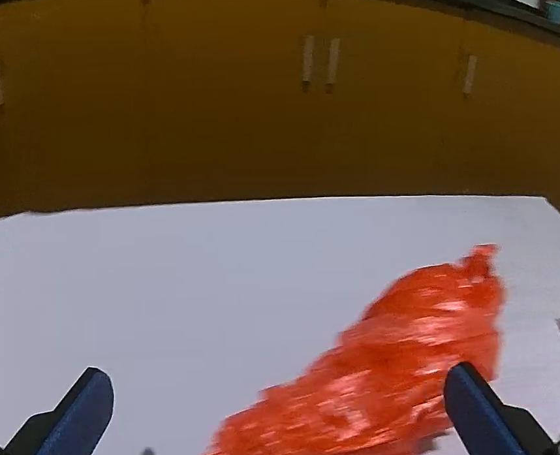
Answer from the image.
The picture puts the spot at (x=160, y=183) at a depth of 95.6 cm.
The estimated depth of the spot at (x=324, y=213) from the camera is 33.6 cm.
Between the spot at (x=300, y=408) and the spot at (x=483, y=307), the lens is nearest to the spot at (x=300, y=408).
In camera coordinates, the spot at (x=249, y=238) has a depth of 29.9 cm.
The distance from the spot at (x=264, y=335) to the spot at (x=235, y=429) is 7.9 cm.
